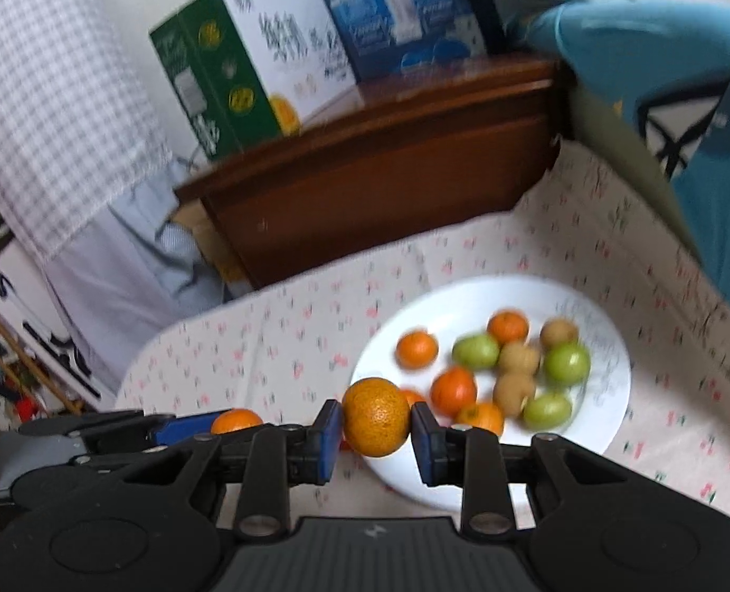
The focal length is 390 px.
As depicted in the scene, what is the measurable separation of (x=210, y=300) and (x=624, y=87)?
0.743 metres

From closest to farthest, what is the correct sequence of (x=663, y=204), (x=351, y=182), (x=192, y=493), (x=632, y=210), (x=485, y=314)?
(x=192, y=493) < (x=663, y=204) < (x=632, y=210) < (x=485, y=314) < (x=351, y=182)

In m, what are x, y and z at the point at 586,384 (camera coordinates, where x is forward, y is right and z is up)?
(0.227, 0.147, -0.057)

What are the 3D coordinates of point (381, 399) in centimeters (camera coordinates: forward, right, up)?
(13.8, 0.6, -3.7)

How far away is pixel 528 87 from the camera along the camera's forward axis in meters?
0.329

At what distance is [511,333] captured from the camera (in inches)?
10.48

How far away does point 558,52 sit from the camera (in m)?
0.313

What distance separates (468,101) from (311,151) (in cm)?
17.4

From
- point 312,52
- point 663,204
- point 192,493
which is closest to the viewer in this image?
point 192,493

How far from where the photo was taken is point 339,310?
401 mm

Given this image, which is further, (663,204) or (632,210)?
(632,210)

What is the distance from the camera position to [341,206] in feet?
1.519

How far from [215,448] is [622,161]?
0.338m

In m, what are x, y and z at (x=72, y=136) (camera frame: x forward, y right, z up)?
(0.501, -0.508, 0.285)

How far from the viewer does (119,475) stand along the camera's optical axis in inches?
2.45

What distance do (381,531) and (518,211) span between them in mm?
411

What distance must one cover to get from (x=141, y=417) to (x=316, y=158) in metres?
0.328

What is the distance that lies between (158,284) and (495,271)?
0.576m

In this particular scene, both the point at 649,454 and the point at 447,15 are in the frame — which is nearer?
the point at 649,454

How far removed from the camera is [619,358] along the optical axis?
22.4 cm

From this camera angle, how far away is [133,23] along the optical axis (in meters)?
0.630

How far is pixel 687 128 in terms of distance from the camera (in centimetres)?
15.0

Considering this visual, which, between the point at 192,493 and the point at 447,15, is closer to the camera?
the point at 192,493
